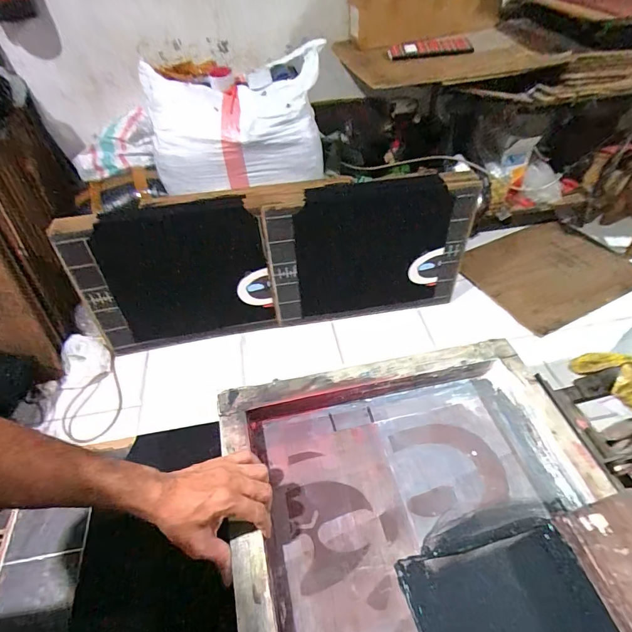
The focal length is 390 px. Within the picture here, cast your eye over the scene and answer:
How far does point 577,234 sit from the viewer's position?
2197 millimetres

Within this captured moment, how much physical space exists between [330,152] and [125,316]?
1.287 metres

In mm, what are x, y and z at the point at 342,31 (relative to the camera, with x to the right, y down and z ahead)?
(111, -1215, 1680)

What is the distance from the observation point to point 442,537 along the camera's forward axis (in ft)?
1.609

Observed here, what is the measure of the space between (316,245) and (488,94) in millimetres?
923

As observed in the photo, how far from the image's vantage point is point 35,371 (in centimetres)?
154.0

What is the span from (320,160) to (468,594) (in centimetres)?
148.8

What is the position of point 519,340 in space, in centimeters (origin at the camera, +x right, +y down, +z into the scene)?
(87.7, 10.4, 169.5)

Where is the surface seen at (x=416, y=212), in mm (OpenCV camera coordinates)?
(381, -395, 1499)

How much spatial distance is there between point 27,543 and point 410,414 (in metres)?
0.548

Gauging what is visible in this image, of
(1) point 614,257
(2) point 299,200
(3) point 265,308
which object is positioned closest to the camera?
(2) point 299,200

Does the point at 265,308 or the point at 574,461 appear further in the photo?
the point at 265,308

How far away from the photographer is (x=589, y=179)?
211.3 cm

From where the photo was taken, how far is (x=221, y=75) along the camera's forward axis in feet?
4.323

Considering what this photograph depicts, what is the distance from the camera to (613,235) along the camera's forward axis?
87.74 inches

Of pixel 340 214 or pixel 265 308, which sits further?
pixel 265 308

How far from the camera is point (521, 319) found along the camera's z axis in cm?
181.9

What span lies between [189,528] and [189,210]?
3.896 ft

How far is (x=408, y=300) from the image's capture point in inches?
71.09

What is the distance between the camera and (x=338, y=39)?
5.774ft

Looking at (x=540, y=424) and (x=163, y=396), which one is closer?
(x=540, y=424)

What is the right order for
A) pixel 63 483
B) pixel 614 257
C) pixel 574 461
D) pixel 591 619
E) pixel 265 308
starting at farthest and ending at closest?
pixel 614 257 → pixel 265 308 → pixel 574 461 → pixel 591 619 → pixel 63 483

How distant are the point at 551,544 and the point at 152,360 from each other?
1.615 metres
